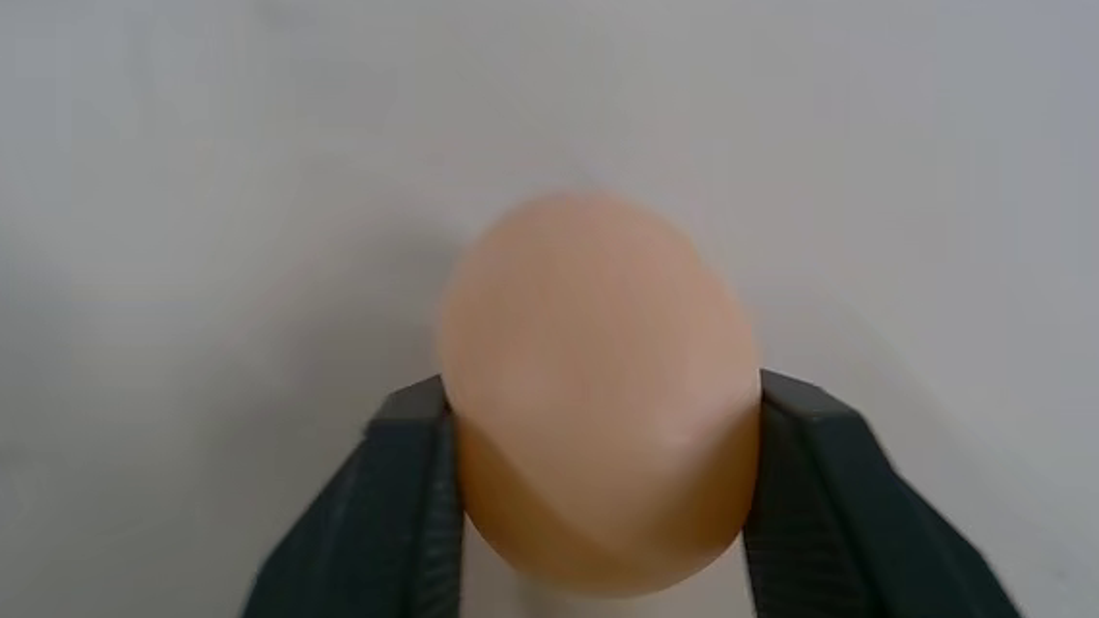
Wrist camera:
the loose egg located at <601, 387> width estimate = 3.4 centimetres
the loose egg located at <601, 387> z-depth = 7.9 centimetres
